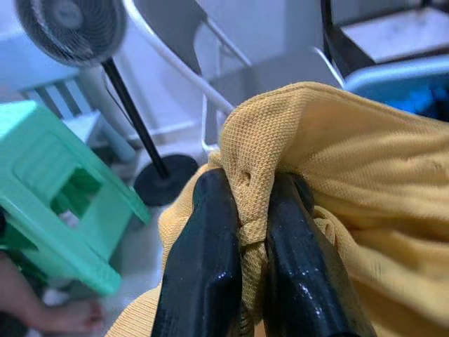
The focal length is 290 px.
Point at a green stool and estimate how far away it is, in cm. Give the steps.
Pixel: (53, 177)
Endpoints: (23, 255), (88, 149)
Size in the image = √((88 − 23)² + (255 − 149)²) = 124 px
True size ≈ 35.3 cm
Depth = focal length × true size / size in the image = 290 × 35.3 / 124 = 82.6 cm
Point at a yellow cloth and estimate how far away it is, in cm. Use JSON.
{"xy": [372, 159], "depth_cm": 10.4}
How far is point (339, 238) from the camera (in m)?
0.096
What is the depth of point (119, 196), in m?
0.988
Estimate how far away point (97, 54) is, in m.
0.800
